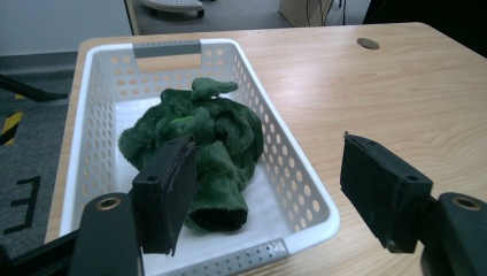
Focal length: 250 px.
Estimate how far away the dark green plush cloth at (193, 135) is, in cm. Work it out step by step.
Actual size ≈ 11.1 cm
Edges: (161, 99), (242, 190)
Size in the image = √((242 − 161)² + (190 − 99)²) = 122 px
Distance = focal length × actual size / size in the image = 250 × 11.1 / 122 = 22.7 cm
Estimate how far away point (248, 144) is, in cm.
24.8
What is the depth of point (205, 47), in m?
0.310
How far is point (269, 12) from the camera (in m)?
1.894
